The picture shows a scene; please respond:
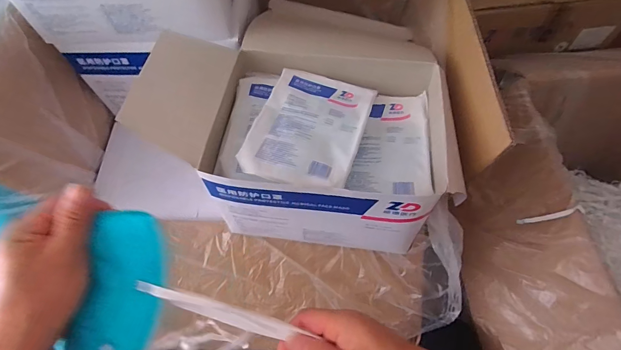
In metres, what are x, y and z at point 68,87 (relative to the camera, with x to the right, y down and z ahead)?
(-0.370, -0.134, 0.525)

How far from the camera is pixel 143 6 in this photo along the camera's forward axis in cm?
42.7

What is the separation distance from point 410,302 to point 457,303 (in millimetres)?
69

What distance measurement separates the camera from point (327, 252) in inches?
20.41

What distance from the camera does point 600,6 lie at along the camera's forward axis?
75.9cm

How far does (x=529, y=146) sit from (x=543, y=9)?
0.402m

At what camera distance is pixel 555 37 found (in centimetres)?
81.5

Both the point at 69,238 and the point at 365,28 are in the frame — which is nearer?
the point at 69,238

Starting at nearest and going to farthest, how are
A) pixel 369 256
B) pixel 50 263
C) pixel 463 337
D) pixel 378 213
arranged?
pixel 50 263, pixel 378 213, pixel 369 256, pixel 463 337

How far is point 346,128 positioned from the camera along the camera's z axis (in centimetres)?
41.9

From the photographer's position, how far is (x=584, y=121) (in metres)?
0.876

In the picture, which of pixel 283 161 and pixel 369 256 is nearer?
pixel 283 161

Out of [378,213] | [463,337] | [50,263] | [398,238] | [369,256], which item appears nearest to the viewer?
[50,263]

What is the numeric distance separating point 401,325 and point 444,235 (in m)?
0.166

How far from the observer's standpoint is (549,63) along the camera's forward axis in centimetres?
68.2

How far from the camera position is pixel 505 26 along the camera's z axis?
78.3cm

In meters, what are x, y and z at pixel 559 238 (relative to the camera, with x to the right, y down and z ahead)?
(0.367, 0.094, 0.507)

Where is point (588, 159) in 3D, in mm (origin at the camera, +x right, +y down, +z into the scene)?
(719, -41, 888)

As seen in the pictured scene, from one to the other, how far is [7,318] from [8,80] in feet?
1.130

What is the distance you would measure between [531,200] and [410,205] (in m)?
0.311

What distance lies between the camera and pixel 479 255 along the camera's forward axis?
0.571 metres

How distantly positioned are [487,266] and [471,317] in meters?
0.090

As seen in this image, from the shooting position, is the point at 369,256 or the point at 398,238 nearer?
the point at 398,238
